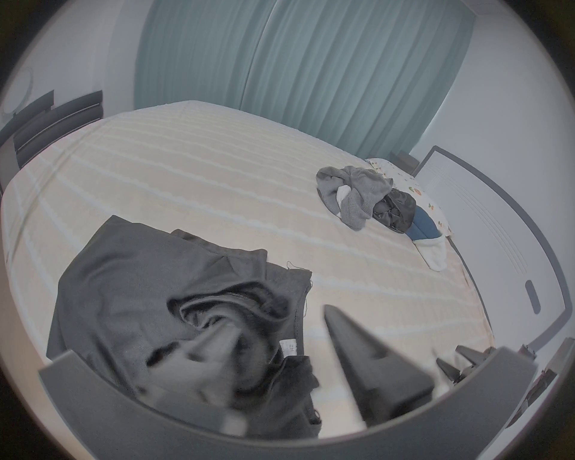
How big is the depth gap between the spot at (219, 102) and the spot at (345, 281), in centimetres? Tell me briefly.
Approximately 94.7 centimeters.
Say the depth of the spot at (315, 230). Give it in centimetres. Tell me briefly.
I'd say 30.4 centimeters.
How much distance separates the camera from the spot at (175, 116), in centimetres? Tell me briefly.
53.3 centimeters.
